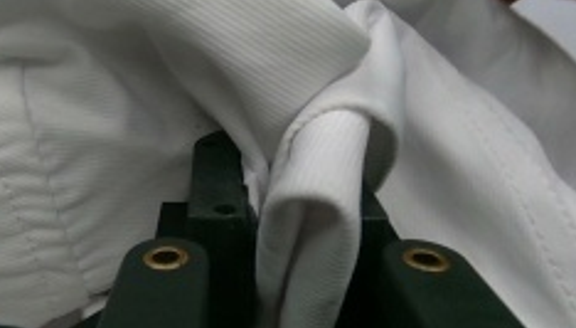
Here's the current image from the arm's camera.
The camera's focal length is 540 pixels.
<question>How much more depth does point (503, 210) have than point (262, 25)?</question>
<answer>Roughly 3 centimeters farther from the camera.</answer>
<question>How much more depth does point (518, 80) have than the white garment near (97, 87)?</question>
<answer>Roughly 5 centimeters farther from the camera.</answer>
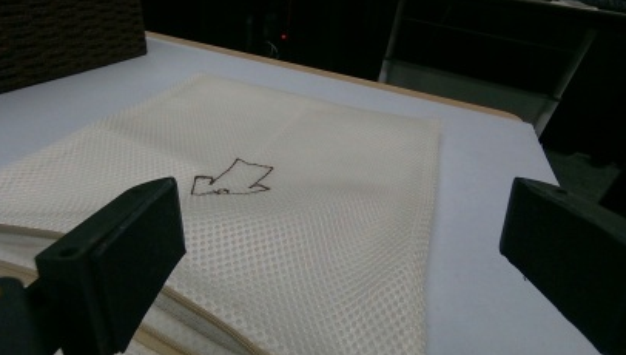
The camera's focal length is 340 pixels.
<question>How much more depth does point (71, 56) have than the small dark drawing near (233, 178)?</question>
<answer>Roughly 13 centimeters farther from the camera.</answer>
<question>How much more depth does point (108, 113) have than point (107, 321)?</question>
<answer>Roughly 27 centimeters farther from the camera.</answer>
